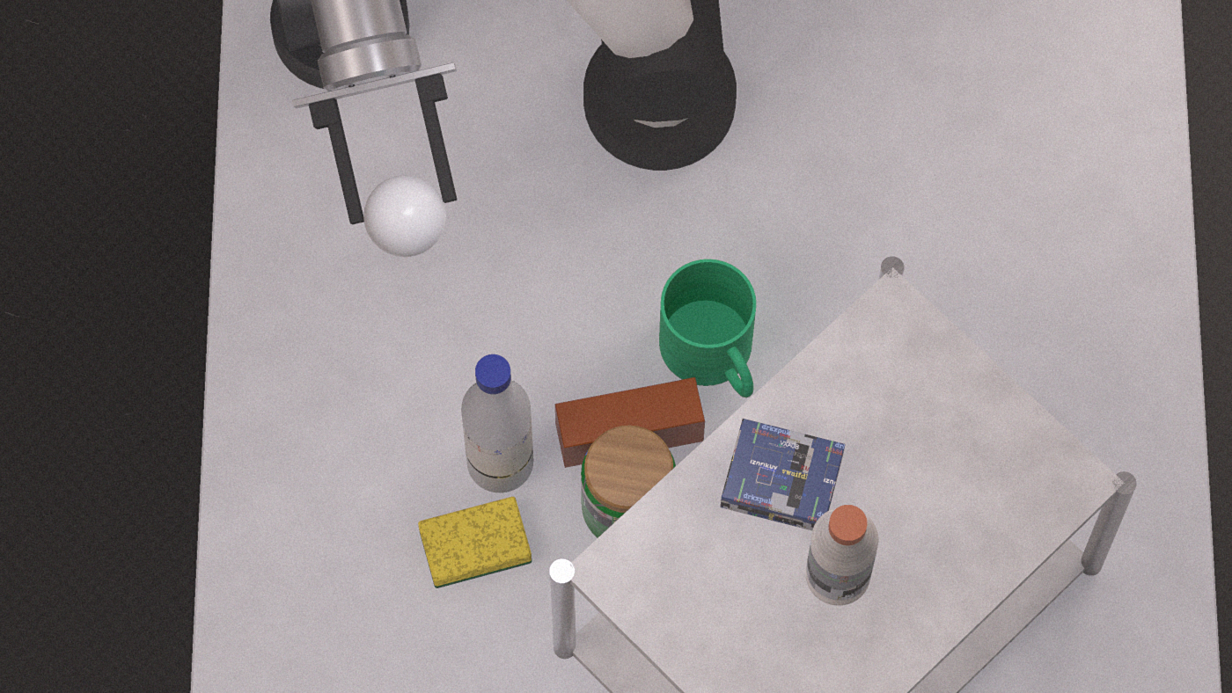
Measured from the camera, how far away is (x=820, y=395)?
119.95 inches

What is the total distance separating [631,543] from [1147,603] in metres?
0.512

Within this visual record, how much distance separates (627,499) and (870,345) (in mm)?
254

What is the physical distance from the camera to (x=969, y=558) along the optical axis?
2.995m

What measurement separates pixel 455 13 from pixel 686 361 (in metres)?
0.431

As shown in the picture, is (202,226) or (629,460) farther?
(202,226)

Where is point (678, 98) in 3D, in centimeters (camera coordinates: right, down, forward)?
(5.5, -22.2, 324.5)

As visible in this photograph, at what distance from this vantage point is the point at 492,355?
3.052m

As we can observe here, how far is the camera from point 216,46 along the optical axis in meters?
4.202

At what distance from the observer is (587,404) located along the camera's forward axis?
3224 mm

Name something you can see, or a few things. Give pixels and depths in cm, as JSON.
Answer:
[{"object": "jar", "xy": [620, 473], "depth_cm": 314.3}, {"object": "bottle", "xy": [497, 427], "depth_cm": 311.0}]

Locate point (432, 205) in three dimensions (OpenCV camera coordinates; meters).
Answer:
(-0.148, -0.114, 2.932)

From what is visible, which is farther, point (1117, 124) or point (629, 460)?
point (1117, 124)

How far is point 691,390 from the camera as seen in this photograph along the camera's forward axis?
3.230 m

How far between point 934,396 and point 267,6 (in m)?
0.793

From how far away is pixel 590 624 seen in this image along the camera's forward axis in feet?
10.485

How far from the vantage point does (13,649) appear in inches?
155.17

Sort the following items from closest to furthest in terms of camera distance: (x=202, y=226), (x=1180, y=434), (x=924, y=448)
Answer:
(x=924, y=448) < (x=1180, y=434) < (x=202, y=226)
